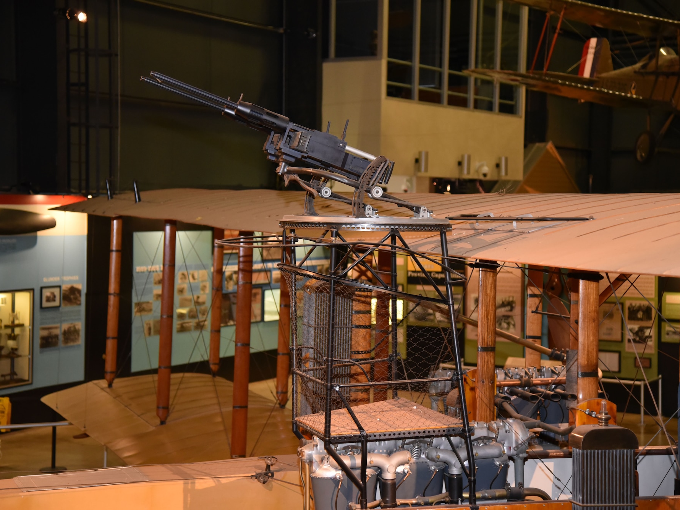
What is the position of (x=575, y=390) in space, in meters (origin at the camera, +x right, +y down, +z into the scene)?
(1.71, 0.99, 5.13)

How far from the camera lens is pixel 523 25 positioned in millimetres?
13049

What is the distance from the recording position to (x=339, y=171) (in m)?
3.58

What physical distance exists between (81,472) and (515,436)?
275 cm

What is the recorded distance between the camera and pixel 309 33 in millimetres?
11628

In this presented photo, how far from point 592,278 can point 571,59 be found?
11.9 meters

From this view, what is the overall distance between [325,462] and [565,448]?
205cm

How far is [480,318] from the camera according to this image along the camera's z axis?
5.58m

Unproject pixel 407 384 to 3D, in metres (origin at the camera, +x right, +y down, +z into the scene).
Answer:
(0.33, 0.64, 3.49)

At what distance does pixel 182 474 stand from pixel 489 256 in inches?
92.2

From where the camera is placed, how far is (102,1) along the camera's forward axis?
32.4 feet

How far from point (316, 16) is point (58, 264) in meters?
5.67

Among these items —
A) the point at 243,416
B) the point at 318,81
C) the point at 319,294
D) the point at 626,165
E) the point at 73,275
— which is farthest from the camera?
the point at 626,165

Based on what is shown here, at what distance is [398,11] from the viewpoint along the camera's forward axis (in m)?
11.1

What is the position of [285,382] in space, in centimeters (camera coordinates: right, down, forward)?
(-74, 172, 943)

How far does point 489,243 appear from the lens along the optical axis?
427 cm

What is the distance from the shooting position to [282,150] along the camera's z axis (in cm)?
348

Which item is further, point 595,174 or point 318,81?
point 595,174

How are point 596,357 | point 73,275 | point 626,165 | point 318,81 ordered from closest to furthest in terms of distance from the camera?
point 596,357 < point 73,275 < point 318,81 < point 626,165

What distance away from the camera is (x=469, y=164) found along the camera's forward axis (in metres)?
12.2

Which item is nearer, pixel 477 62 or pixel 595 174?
pixel 477 62

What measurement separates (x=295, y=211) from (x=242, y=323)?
1.38 metres

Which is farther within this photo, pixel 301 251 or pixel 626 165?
pixel 626 165
